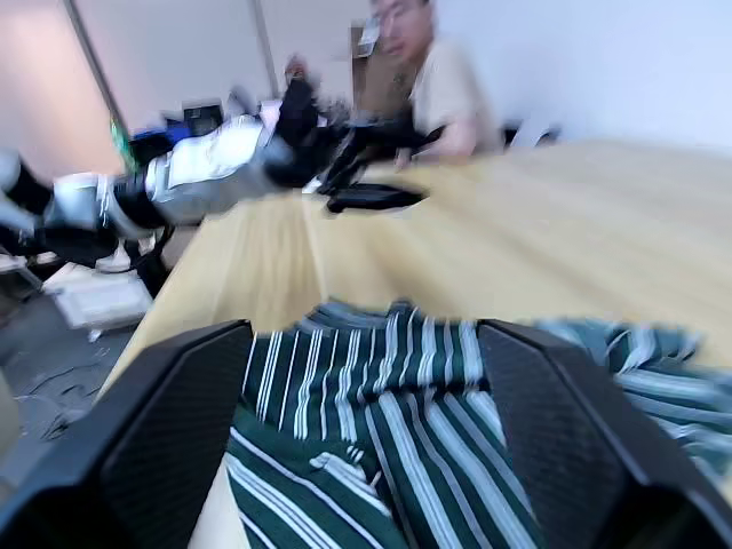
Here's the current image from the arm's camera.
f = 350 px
What's the distance to the striped cloth near <399, 388> from the camera position?
25.0 cm
I need to know: is the spot at <231, 528> over 10 cm from the camera? Reply YES or NO.
YES
Estimate, in the real 3D scene, the distance from the spot at <276, 485> to the striped cloth near <399, 388>.
10.0 cm
Is the distance from the camera to the spot at <276, 485> smaller than the distance from the camera to the spot at <40, 243>? Reply YES or NO.
YES
Of the two, the spot at <477, 469> and the spot at <403, 270>, which one is farther back?
The spot at <403, 270>
The spot at <412, 451> further away than the spot at <343, 412>? Reply YES or NO.
NO
